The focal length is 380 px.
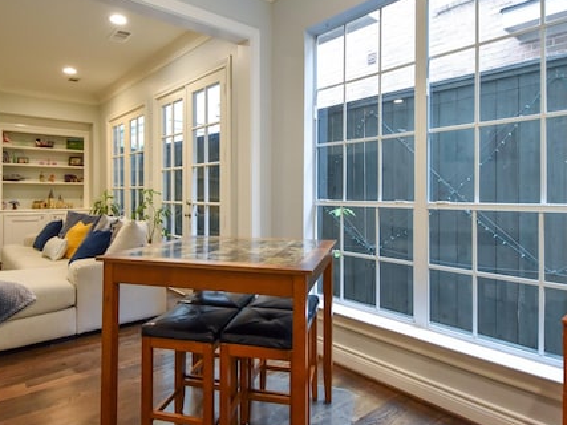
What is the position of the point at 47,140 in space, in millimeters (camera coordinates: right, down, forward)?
(-4073, -1247, 6275)

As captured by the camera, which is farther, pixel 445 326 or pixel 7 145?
pixel 7 145

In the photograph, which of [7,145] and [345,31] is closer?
[345,31]

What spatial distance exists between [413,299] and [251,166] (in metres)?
1.43

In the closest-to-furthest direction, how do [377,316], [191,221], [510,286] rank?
[510,286] < [377,316] < [191,221]

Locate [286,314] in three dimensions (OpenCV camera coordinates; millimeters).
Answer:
(5, 423, 1643)

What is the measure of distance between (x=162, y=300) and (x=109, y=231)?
77cm

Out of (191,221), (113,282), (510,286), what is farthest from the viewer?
(191,221)

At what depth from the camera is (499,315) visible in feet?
6.68

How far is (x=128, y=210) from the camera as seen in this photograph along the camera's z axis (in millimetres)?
5288

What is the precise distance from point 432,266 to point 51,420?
2117 millimetres

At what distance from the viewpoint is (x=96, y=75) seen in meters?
4.96

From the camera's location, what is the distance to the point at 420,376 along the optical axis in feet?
7.05

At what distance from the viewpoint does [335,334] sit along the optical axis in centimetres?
256

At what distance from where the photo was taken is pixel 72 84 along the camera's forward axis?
538cm

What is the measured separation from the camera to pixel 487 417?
190 cm

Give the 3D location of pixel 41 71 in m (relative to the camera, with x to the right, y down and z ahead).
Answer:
(-3.18, -1.86, 4.74)

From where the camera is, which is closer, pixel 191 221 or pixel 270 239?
pixel 270 239

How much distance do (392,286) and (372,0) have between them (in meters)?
1.75

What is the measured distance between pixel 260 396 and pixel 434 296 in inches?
44.6

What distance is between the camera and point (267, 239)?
2054 mm

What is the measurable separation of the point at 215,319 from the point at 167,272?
12.6 inches

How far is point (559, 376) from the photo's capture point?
173 centimetres
